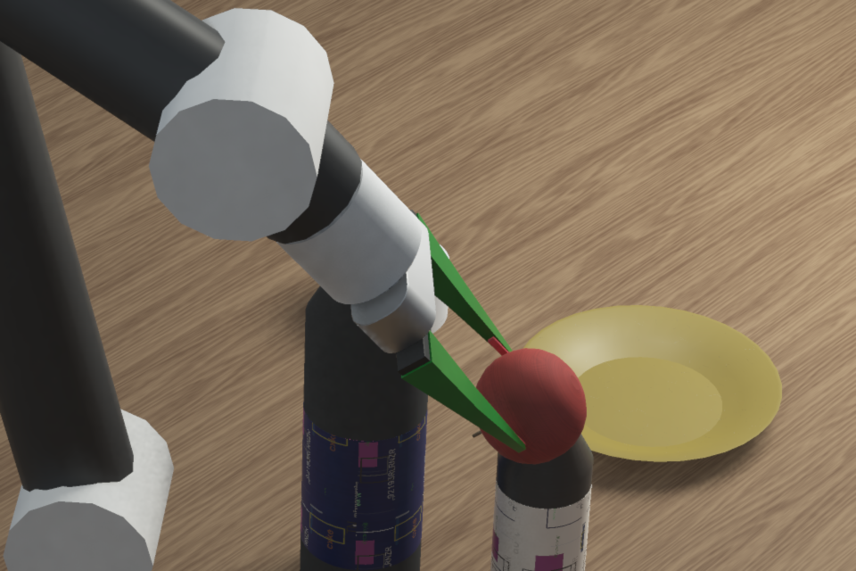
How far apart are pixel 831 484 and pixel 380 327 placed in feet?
2.12

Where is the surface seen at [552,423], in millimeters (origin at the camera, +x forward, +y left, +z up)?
(2233, -79, -88)

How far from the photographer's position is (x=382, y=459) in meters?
2.45

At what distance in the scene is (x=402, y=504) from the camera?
248.1 cm

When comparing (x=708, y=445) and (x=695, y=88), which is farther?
(x=695, y=88)

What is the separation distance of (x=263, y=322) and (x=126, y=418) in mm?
484

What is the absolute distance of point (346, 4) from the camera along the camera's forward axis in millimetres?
3259

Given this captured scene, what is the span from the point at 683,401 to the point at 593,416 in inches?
2.96

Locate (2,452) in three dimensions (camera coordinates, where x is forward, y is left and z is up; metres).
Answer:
(2.667, 0.325, -0.127)

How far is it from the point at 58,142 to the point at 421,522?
67.6cm

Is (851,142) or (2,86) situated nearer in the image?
(2,86)

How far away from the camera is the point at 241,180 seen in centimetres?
204.6

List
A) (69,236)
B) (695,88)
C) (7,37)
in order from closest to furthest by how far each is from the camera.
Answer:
(7,37) → (69,236) → (695,88)

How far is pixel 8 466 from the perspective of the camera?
2.65 metres

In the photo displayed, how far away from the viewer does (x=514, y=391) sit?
2.23 metres

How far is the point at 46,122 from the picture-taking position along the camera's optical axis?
10.060 ft

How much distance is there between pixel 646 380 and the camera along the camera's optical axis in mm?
2770

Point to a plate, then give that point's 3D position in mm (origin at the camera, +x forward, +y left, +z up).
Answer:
(664, 381), at (2770, -188, -76)
